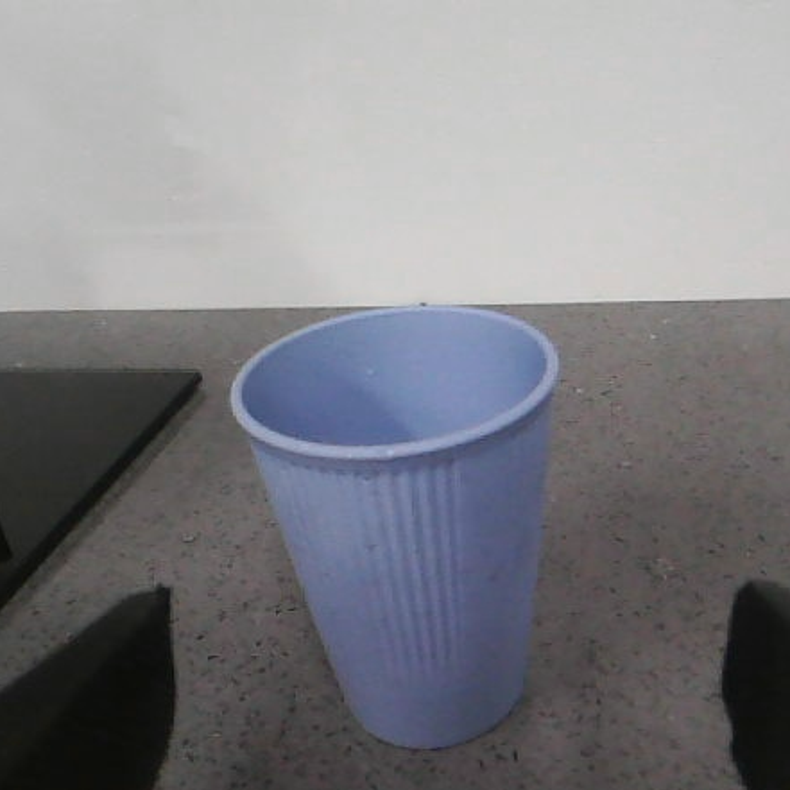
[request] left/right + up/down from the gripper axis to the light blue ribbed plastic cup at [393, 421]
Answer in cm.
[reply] 1.8 centimetres left, then 2.6 centimetres down
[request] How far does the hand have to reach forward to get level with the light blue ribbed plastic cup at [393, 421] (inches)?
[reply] 5.9 inches
